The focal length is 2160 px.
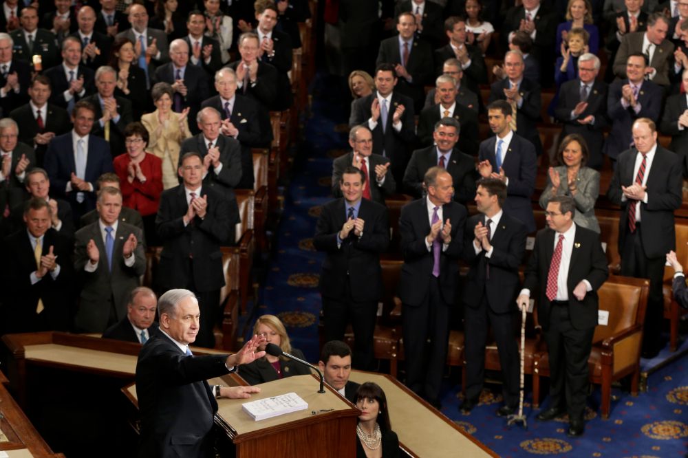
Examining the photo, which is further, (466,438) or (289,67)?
(289,67)

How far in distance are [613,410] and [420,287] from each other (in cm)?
128

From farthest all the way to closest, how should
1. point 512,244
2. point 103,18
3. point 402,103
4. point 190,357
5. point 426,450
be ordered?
point 103,18 → point 402,103 → point 512,244 → point 426,450 → point 190,357

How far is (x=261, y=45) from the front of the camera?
1582 cm

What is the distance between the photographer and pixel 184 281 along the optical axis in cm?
1186

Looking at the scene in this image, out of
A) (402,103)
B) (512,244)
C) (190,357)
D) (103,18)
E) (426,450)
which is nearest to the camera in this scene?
(190,357)

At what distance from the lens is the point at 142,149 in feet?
42.2

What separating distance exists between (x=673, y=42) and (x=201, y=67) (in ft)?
11.5

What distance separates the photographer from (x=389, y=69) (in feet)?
45.9

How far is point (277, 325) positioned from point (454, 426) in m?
0.90

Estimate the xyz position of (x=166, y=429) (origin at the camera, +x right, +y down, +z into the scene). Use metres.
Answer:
(-0.56, 0.64, 6.88)

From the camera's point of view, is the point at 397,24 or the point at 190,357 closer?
the point at 190,357

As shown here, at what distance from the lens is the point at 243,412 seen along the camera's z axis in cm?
697

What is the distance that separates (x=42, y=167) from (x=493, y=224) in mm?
3209

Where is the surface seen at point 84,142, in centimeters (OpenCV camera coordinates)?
(-157, -52, 1305)

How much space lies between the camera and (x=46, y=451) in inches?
293

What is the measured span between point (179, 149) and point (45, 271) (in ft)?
7.90

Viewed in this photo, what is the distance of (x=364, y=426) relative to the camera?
8.55m

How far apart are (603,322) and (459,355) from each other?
2.82ft

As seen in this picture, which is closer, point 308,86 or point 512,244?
point 512,244

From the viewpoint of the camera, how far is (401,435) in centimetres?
913

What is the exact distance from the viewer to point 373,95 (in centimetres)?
1414

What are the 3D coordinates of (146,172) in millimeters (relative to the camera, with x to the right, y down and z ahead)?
(-1174, -333, 12836)
